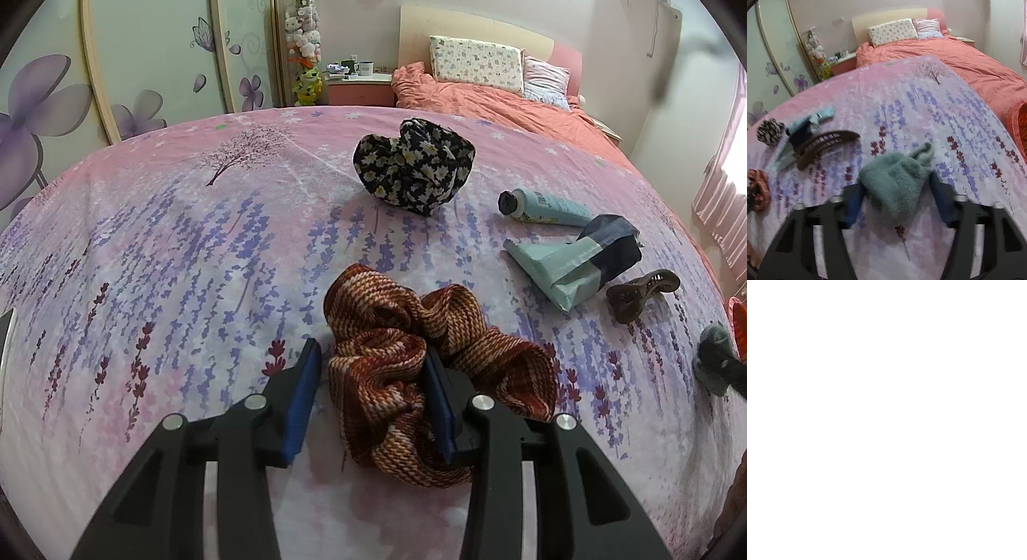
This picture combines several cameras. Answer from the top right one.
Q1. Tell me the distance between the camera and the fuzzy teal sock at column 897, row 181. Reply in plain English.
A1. 10.3 centimetres or so.

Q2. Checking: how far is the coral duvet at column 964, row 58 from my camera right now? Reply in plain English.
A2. I'd say 88.8 centimetres.

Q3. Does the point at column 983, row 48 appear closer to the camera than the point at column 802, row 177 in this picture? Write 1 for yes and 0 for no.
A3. 0

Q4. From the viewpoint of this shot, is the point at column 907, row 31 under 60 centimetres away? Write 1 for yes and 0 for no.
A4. 0

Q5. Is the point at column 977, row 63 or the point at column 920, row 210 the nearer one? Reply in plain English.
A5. The point at column 920, row 210 is closer to the camera.

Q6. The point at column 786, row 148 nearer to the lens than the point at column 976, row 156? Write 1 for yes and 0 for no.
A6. 0

